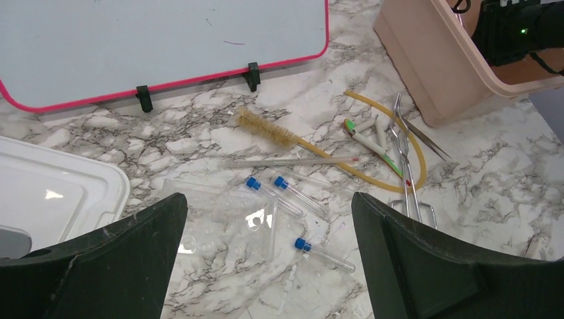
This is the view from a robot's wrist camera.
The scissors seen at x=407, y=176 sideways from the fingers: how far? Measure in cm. My estimate is 20.2 cm to the right.
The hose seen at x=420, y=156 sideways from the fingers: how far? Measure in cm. My estimate is 23.3 cm to the right.
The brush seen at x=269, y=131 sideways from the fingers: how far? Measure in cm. My estimate is 1.2 cm to the left.
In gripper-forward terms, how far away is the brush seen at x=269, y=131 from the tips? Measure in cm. Around 20.6 cm to go.
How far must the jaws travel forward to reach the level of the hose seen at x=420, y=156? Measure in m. The hose seen at x=420, y=156 is 0.230 m ahead.
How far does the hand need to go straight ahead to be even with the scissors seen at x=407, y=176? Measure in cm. Roughly 19.2 cm ahead of the tips.
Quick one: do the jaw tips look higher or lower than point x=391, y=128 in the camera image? In the camera image, the jaw tips appear lower than point x=391, y=128.
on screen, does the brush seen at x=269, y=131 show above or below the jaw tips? The brush seen at x=269, y=131 appears above the jaw tips in the photo.
